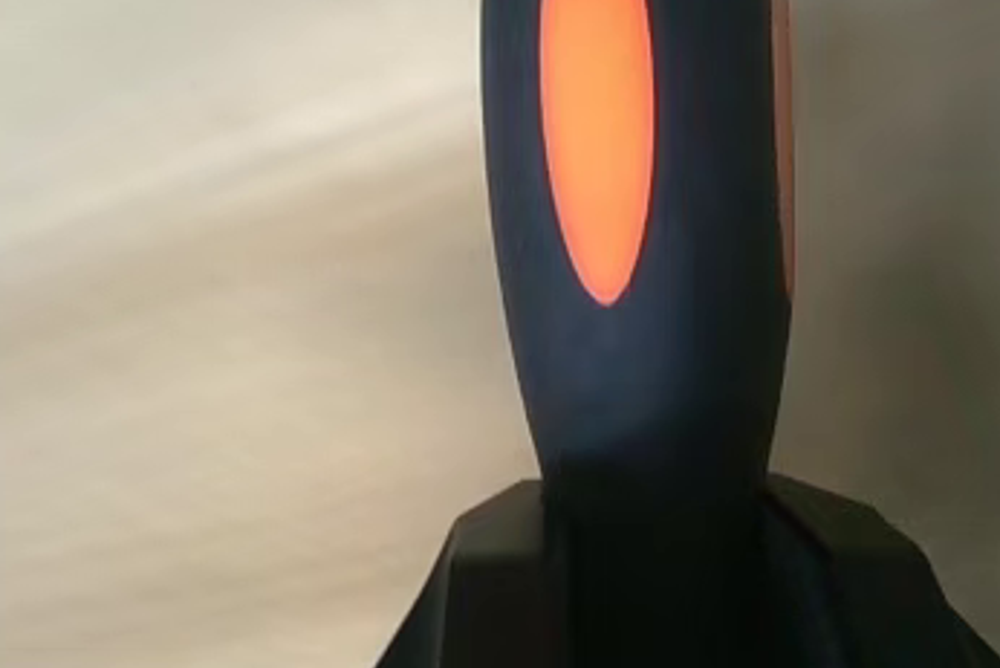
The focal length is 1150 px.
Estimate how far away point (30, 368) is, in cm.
16.9
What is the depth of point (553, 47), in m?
0.084
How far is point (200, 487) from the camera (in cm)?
15.6
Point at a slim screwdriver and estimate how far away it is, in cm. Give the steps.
Location: (634, 200)
Opposite edges: (526, 405), (775, 397)
Apparent size = √((775 − 526)² + (405 − 397)²) = 249 px
Actual size ≈ 1.9 cm
Distance from the camera = focal length × actual size ÷ apparent size = 1150 × 1.9 ÷ 249 = 8.8 cm
